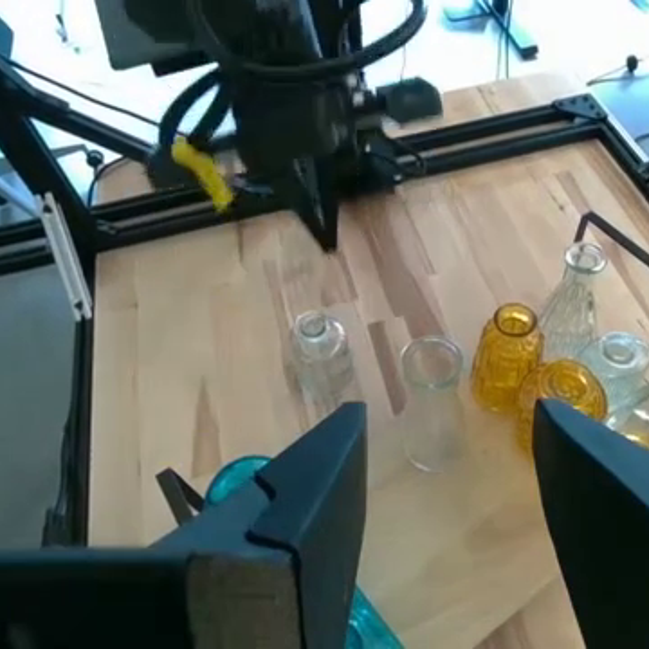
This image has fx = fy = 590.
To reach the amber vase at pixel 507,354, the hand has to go right.
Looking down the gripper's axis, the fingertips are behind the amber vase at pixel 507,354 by 36.2 cm.
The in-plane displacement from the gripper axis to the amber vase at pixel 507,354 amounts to 8.2 cm right and 14.3 cm down.
